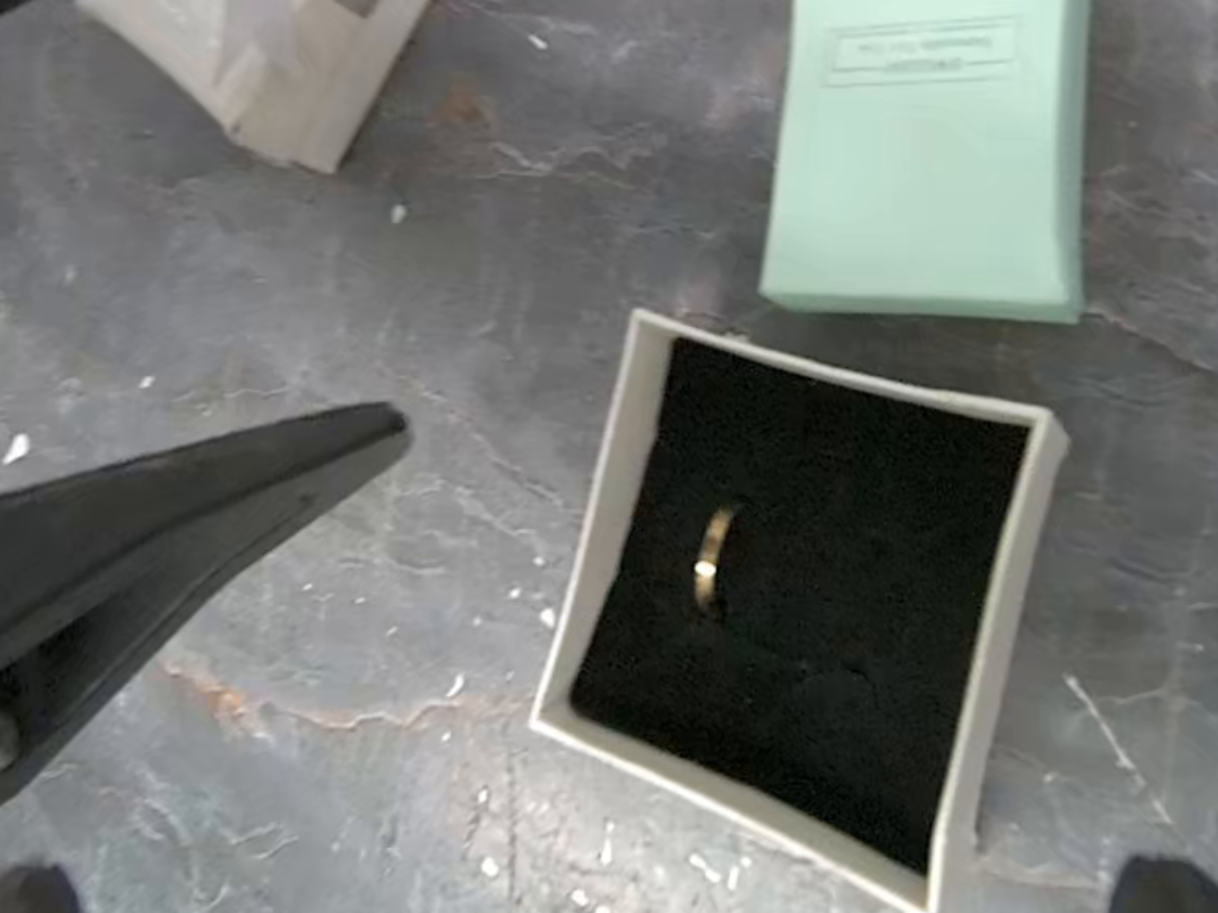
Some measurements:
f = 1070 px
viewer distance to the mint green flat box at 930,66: 18.1 centimetres.
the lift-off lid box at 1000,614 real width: 7.5 centimetres.
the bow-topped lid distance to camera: 25.0 centimetres.
